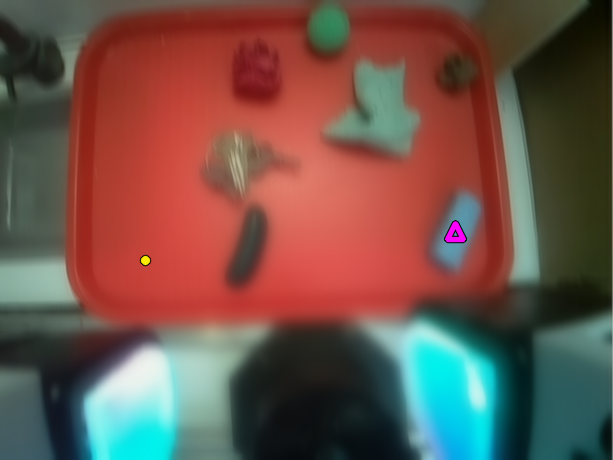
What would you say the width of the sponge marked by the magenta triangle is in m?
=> 0.030 m
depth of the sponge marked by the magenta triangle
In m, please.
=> 0.276 m
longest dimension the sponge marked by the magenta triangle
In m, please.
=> 0.071 m
